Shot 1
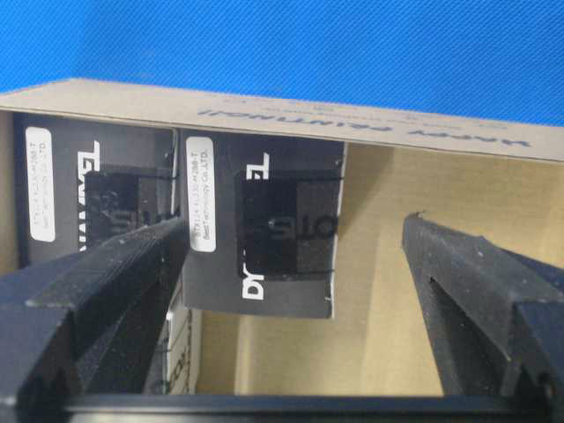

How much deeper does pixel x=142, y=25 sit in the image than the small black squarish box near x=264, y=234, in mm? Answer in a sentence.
The gap is 36 millimetres.

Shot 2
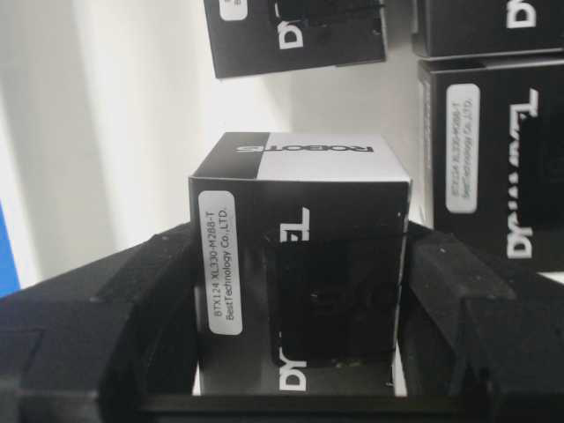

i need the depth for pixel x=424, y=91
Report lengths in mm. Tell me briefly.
Estimated at 174 millimetres.

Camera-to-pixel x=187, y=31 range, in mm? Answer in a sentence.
The depth is 211 millimetres.

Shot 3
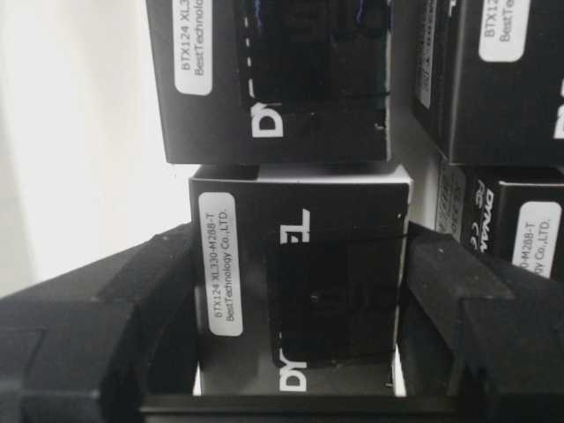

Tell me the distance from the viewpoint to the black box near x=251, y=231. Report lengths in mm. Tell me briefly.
About 120 millimetres.

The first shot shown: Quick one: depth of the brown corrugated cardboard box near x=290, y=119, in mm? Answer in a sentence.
That's 163 millimetres.

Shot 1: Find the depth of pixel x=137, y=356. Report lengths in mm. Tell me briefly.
123 millimetres or so.

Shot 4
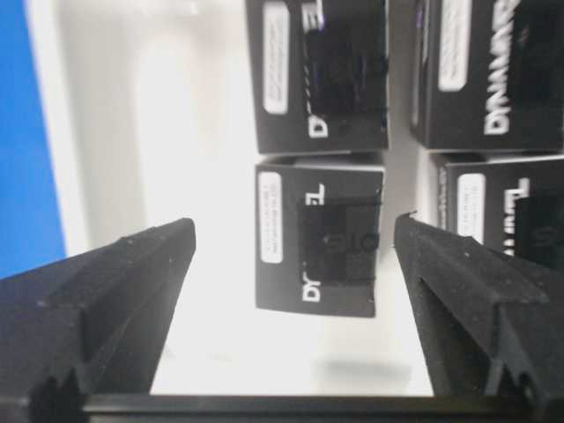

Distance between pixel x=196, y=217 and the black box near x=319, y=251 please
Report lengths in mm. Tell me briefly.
Approximately 82 millimetres.

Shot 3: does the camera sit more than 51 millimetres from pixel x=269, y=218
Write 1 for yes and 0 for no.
1

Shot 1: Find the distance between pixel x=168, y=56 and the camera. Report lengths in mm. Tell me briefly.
Around 206 millimetres.

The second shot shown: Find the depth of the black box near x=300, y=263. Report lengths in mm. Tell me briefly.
Depth: 122 millimetres.

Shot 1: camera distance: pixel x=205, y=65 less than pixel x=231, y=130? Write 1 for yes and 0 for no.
0

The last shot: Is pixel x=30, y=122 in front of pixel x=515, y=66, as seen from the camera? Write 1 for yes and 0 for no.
0

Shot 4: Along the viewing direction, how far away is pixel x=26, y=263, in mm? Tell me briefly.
Maybe 301 millimetres.

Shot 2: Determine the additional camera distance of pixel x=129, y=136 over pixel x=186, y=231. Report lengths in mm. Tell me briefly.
Around 92 millimetres deeper.

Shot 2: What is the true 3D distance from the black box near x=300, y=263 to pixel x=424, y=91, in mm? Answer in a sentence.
The distance is about 81 millimetres.

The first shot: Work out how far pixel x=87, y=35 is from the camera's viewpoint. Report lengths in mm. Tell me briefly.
Somewhere near 205 millimetres.

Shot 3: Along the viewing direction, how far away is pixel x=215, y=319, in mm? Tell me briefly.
About 130 millimetres.

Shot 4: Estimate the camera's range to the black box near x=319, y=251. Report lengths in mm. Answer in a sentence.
That's 215 millimetres.

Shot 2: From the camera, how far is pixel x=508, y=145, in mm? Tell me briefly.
About 156 millimetres from the camera.

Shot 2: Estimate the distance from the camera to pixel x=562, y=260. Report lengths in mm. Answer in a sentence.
Pixel x=562, y=260 sits about 164 millimetres away.

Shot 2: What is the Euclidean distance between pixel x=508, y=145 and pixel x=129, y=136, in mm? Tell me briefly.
About 141 millimetres, straight-line.

